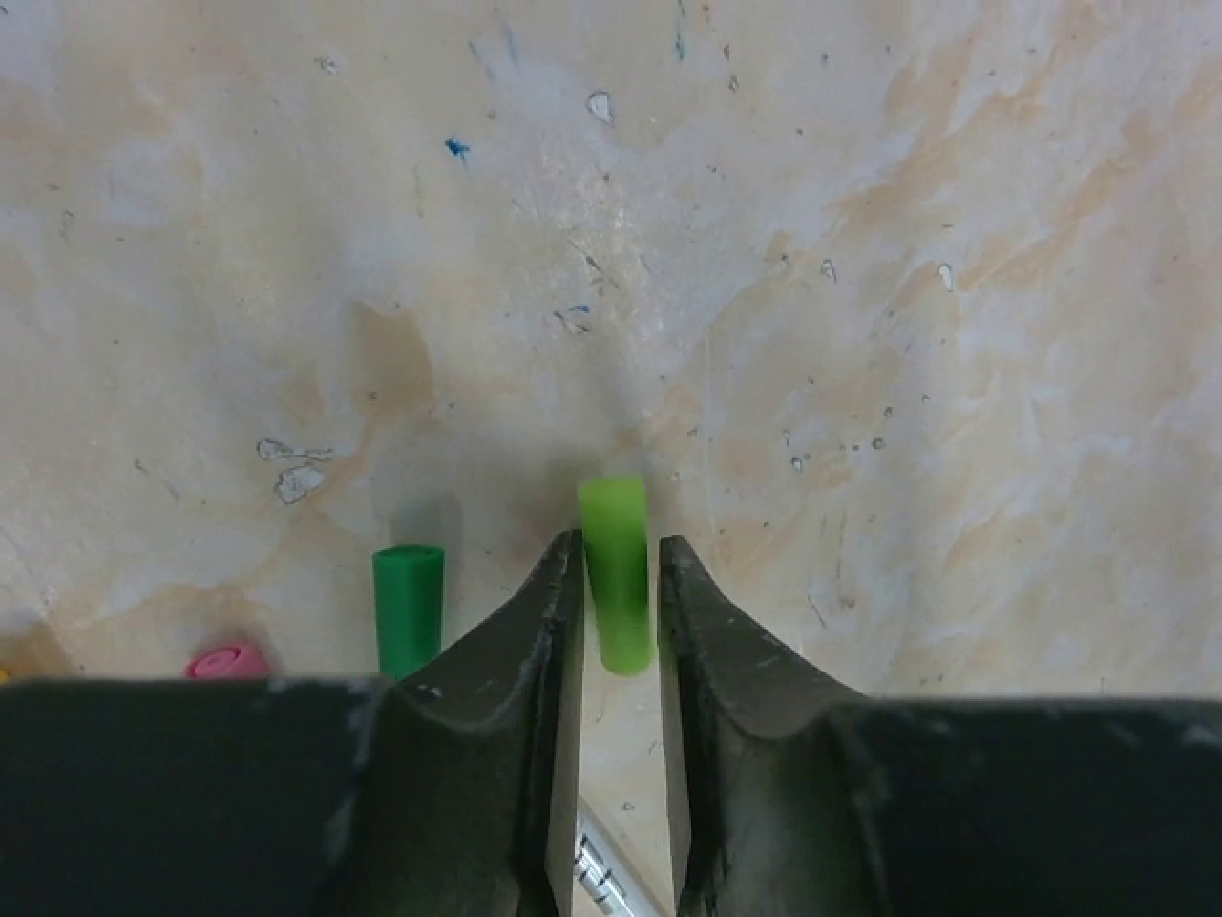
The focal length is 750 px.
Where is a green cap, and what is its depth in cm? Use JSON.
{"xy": [409, 572], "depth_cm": 13.0}
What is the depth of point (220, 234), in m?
0.116
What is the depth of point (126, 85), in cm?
10.7
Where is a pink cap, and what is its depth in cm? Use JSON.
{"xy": [235, 660], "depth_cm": 13.2}
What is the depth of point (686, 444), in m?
0.154
